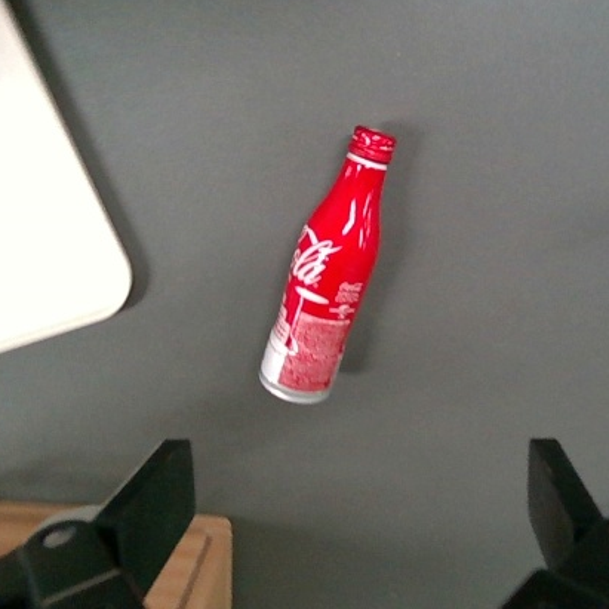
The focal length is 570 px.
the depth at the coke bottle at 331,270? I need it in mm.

It's roughly 353mm from the lens.

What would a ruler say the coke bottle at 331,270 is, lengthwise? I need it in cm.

Somewhere around 18.6cm.

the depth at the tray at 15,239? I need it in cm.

That's 39.0cm.

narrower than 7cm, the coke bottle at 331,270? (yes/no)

yes

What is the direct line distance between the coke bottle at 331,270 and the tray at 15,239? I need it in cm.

Roughly 22.6cm.

